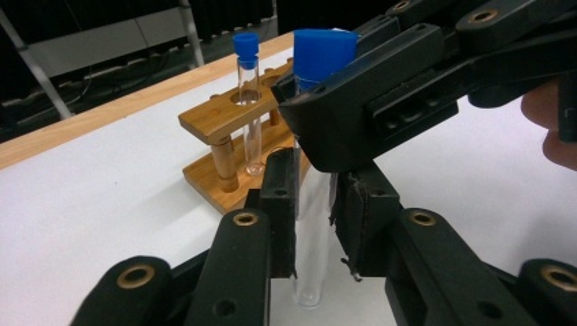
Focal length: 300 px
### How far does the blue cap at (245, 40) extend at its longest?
~0.9 inches

